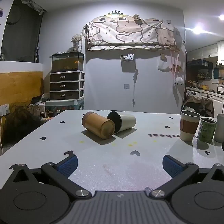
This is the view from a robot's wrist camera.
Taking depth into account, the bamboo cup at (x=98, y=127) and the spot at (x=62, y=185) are 13.8 inches apart.
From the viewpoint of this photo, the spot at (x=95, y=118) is 17.5 inches away.
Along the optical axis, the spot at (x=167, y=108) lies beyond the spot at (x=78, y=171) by 43.1 inches.
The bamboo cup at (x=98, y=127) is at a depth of 16.3 inches.
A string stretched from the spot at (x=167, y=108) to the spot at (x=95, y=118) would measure 45.0 inches.
